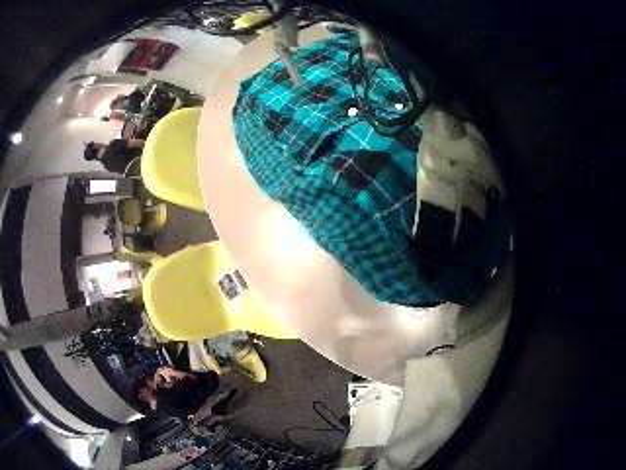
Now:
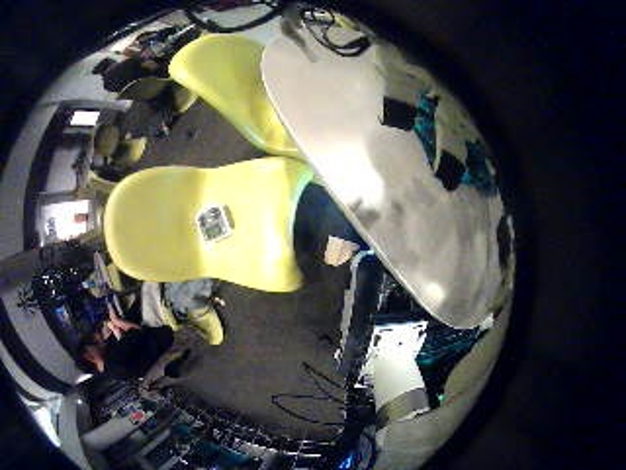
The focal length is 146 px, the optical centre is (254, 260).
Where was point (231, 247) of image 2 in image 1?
[248, 304]
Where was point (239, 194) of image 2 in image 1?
[244, 260]
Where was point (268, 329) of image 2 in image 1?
[308, 365]
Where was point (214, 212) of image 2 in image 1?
[227, 278]
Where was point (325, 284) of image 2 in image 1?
hidden
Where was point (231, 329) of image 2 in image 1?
[273, 368]
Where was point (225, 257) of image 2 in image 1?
[245, 313]
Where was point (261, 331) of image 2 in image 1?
[300, 367]
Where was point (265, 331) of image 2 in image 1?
[304, 367]
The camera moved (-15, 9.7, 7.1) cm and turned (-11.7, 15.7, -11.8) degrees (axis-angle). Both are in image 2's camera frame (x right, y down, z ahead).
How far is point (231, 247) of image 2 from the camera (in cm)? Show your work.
Same point in image 1: (248, 304)
Lens distortion: small
With the camera's turn undone = (248, 304) rotated by (11.7, -15.7, 11.8) degrees = (201, 268)
Disparity in x = 201 - 231 = -30 px
Pixels from centre = 201 - 254 = -53 px
Depth = (focal length * move right - pixels from centre * move ahead) / disparity = (146 * (-15) - (-53) * 7.1) / (-30) = (-2190 - (-376.3)) / (-30) = -1813.7 / (-30) = 60.5 cm
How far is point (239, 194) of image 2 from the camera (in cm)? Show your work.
Same point in image 1: (244, 260)
Lens distortion: small
With the camera's turn undone = (244, 260) rotated by (11.7, -15.7, 11.8) degrees = (205, 222)
Disparity in x = 205 - 239 = -34 px
Pixels from centre = 205 - 254 = -49 px
Depth = (focal length * move right - pixels from centre * move ahead) / disparity = (146 * (-15) - (-49) * 7.1) / (-34) = (-2190 - (-347.9)) / (-34) = -1842.1 / (-34) = 54.2 cm
